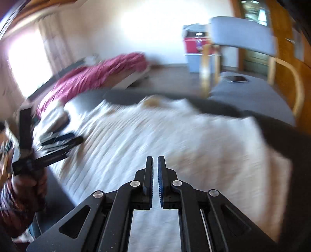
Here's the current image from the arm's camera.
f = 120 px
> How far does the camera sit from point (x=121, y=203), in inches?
2.2 in.
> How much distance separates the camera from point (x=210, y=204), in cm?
5.5 cm.
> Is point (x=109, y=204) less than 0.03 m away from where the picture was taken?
No.
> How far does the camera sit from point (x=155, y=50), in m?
2.124 m.
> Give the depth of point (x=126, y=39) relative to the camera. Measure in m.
2.141 m.
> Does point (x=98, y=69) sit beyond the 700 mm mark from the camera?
Yes.
